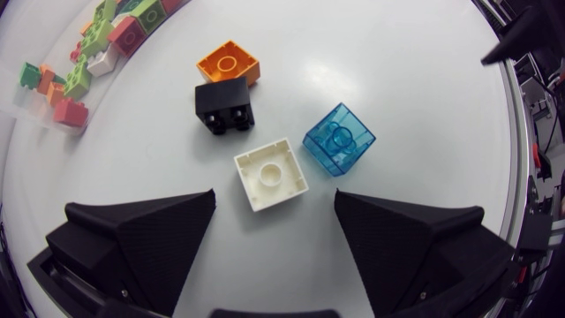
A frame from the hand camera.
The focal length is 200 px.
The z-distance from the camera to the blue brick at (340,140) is 11.3 cm.
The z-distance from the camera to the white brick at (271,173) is 11.0 cm.
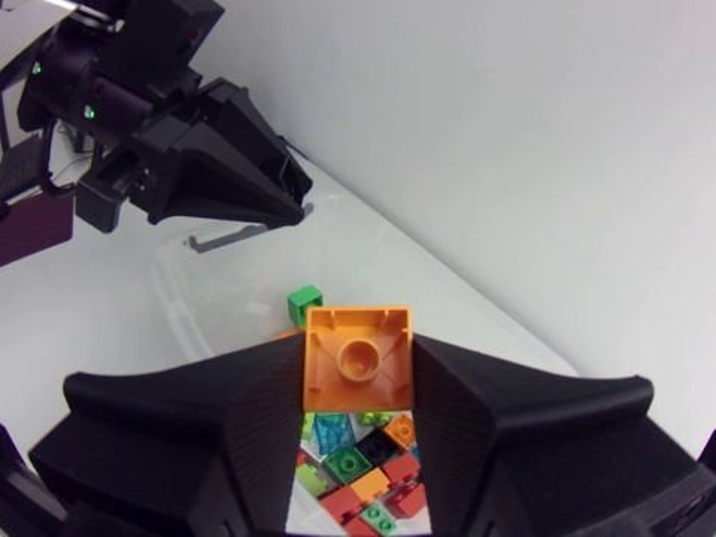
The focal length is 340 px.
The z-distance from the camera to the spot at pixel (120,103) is 12.5 cm.
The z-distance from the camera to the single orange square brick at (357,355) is 10.0 cm.
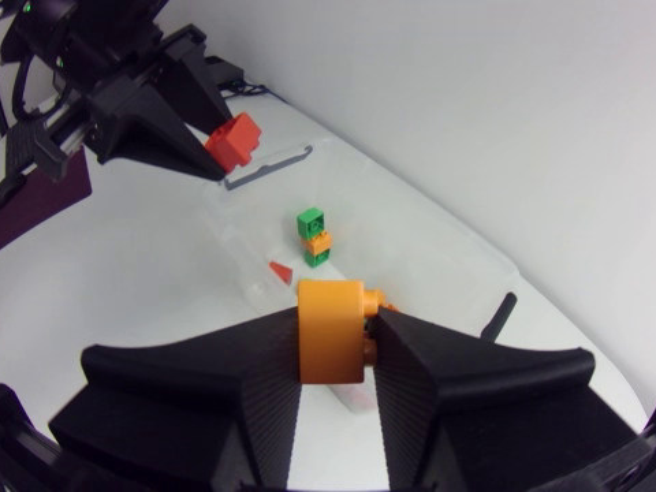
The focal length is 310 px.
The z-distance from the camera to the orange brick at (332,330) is 8.9 cm.
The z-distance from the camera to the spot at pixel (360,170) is 34.9 cm.
